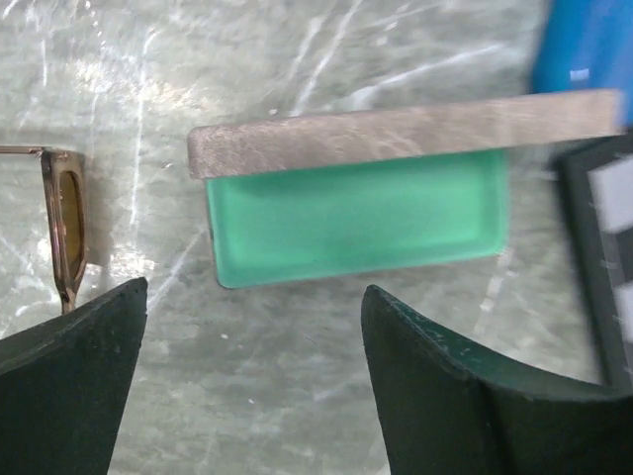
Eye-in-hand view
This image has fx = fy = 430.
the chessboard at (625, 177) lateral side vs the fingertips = right
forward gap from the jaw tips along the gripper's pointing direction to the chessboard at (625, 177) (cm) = 9.1
